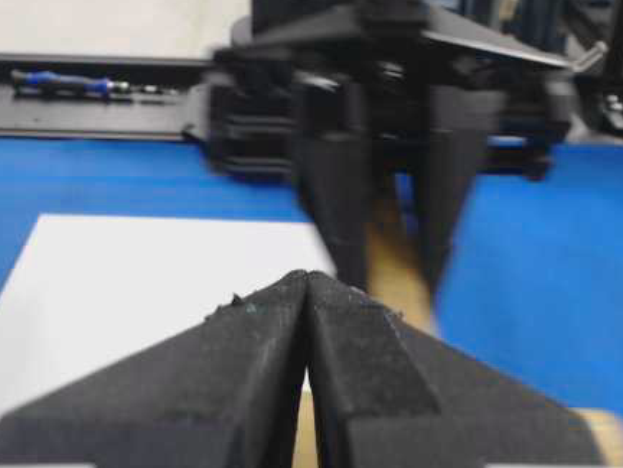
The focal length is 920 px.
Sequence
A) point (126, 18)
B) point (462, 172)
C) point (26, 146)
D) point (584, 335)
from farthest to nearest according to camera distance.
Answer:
point (126, 18) > point (26, 146) > point (462, 172) > point (584, 335)

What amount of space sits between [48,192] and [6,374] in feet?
2.022

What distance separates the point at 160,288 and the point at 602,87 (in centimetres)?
53.3

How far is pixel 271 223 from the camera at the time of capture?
675 millimetres

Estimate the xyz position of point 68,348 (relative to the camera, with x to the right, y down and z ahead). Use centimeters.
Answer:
(-3.6, 1.7, 13.5)

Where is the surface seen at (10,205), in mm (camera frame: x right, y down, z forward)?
(-226, -21, 687)

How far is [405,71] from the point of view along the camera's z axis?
0.329m

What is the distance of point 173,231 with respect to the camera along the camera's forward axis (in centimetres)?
66.0

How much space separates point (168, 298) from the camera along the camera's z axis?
1.939 feet

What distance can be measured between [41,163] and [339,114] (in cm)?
49.3

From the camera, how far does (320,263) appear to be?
2.079 ft

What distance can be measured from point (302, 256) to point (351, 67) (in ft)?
1.053

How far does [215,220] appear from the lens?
2.224 ft

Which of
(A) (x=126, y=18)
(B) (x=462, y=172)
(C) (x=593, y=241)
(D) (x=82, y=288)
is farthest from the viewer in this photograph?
(A) (x=126, y=18)

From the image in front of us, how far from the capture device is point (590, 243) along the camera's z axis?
0.675 m

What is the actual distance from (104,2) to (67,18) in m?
0.168

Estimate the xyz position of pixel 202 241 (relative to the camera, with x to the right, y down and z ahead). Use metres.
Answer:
(-0.077, 0.006, 0.650)

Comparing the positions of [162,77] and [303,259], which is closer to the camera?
[303,259]

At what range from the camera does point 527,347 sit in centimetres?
14.3

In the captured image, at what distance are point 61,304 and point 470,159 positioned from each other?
35.2 cm

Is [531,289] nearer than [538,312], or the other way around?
[538,312]

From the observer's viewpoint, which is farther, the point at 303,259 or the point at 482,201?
the point at 482,201

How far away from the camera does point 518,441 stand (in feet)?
0.212
